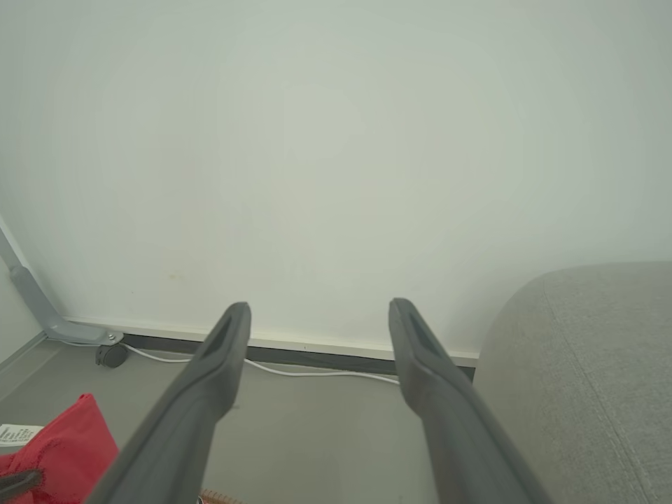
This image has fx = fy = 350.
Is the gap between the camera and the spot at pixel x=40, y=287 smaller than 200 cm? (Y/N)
Y
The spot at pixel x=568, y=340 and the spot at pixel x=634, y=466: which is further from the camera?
the spot at pixel x=568, y=340
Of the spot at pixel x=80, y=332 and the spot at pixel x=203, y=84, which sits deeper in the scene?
the spot at pixel x=80, y=332
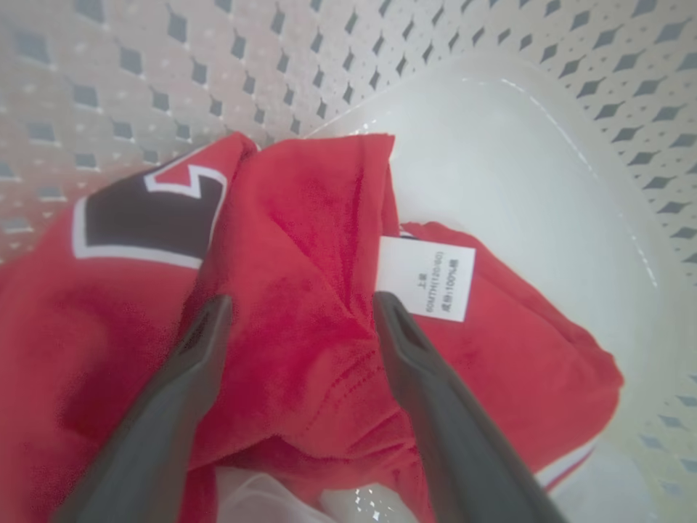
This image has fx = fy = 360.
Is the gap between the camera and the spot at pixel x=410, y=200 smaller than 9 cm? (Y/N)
N
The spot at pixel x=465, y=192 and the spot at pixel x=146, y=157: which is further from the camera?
the spot at pixel x=465, y=192
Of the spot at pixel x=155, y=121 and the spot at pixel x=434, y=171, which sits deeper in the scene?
the spot at pixel x=434, y=171
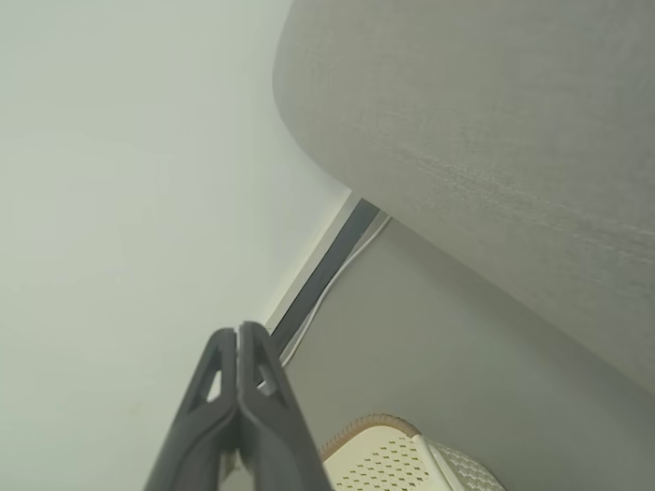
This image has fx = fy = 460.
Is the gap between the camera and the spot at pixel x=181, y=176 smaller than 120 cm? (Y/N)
Y
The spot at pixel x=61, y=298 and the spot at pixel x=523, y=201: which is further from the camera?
the spot at pixel x=61, y=298
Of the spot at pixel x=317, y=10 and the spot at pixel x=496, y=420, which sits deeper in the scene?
the spot at pixel x=496, y=420
